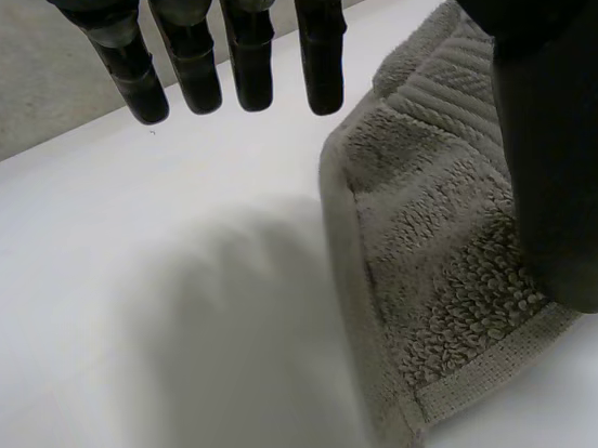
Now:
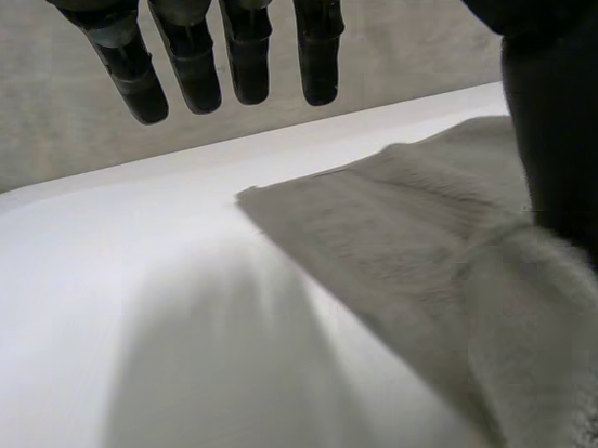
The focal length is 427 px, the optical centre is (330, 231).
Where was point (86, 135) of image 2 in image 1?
out of view
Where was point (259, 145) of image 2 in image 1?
[33, 160]
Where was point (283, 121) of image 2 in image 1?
[59, 127]
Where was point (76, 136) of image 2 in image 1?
out of view
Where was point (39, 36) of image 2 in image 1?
out of view
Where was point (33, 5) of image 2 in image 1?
out of view
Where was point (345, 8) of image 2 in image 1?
out of view
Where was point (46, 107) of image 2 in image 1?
out of view
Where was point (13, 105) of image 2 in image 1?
out of view
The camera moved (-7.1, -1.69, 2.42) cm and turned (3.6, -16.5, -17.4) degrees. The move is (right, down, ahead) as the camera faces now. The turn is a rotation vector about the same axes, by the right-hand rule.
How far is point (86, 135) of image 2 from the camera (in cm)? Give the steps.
Match in image 1: out of view, so can't triangulate
Depth by eye ≈ 58.4 cm
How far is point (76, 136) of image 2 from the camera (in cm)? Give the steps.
Match in image 1: out of view, so can't triangulate
Depth by eye ≈ 58.1 cm
